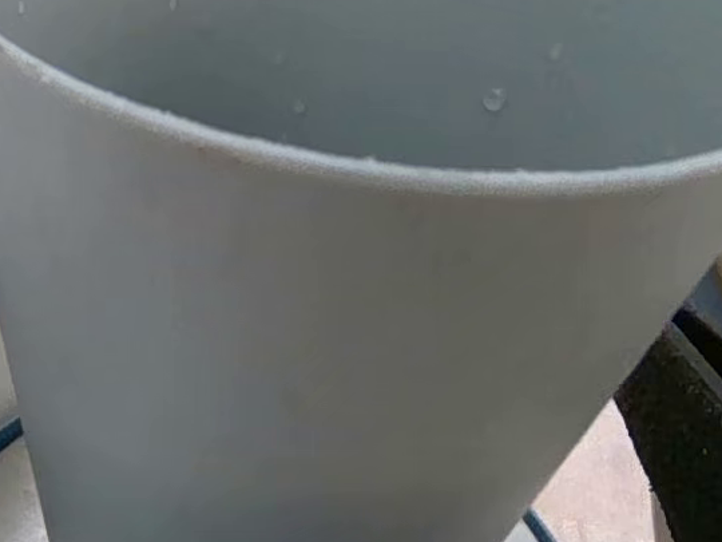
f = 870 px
How far from the camera would you say the grey-blue cup near [352, 362] is? Use inches.
=> 2.2 inches
the depth at pixel [312, 450]? Use inches.
=> 2.5 inches
Camera-to-pixel [401, 135] range? Use inches.
=> 4.6 inches
Does pixel [714, 498] appear deeper in the image than pixel [603, 244]? (yes/no)
=> Yes
which of pixel [607, 139] and pixel [416, 462] does the camera see from farther away
=> Pixel [607, 139]
Please estimate how far pixel [416, 462] lies from pixel [603, 244]. Use inches.
=> 0.9 inches
depth from camera for pixel [566, 62]
Use inches.
=> 3.9 inches
